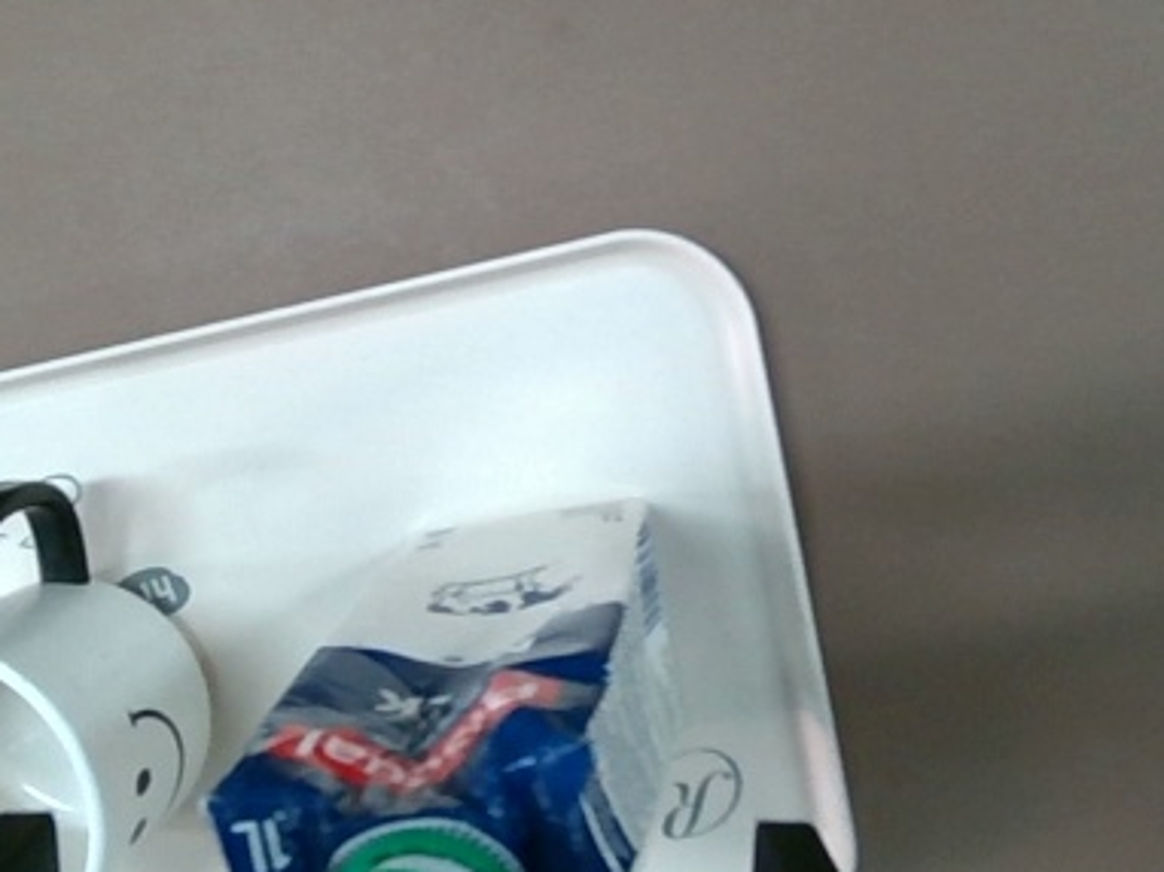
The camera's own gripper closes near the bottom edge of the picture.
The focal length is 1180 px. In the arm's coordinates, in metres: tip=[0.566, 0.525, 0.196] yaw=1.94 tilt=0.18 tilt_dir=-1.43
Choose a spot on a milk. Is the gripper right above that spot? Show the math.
Milk: pixel (473, 858)
Spot straight below the gripper: (421, 845)
Error right in the picture ≈ 0.007 m
Error up in the picture ≈ -0.003 m
Picture right, in the arm's axes = (cos(yaw), sin(yaw)) = (cos(1.94), sin(1.94)) = (-0.361, 0.933)
Picture up, in the arm's axes = (-sin(yaw), cos(yaw)) = (-0.933, -0.361)
Move = error right * picture right + error up * picture up = 0.007 * (-0.361, 0.933) + (-0.003) * (-0.933, -0.361) = (0.000, 0.008) m
Goal = tip + move = (0.566, 0.525) + (0.000, 0.008) = (0.566, 0.533) m
Length of the move = sqrt(0.000^2 + 0.008^2) = 0.008 m
Lined up (within 0.02 m)? 0.008 < 0.02, so yes
